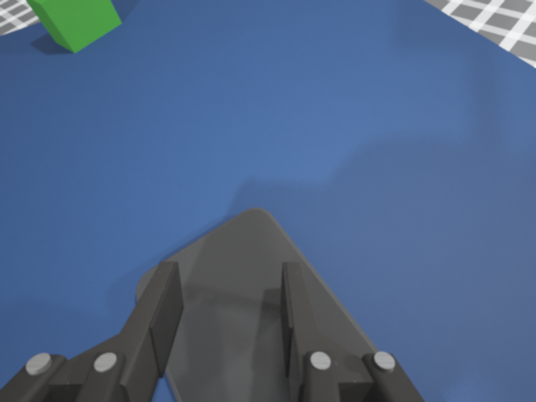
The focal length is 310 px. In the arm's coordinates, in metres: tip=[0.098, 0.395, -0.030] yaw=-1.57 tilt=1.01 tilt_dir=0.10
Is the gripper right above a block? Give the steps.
Block: pixel (76, 20)
Going straight down, the gripper lands at: (238, 294)
Offset right in the image ≈ -0.139 m
Offset up in the image ≈ 0.215 m
Image right, in the arm's axes = (cos(yaw), sin(yaw)) = (cos(-1.57), sin(-1.57)) = (0.001, -1.000)
Image up, in the arm's axes = (-sin(yaw), cos(yaw)) = (1.000, 0.001)
Move = offset right × image right + offset up × image up = -0.139 × (0.001, -1.000) + 0.215 × (1.000, 0.001) = (0.215, 0.139) m
Goal = tip + move = (0.098, 0.395) + (0.215, 0.139) = (0.313, 0.534) m
Length of the move = √(0.215² + 0.139²) = 0.256 m
Lined up (within 0.02 m)? 0.256 ≥ 0.02, so no
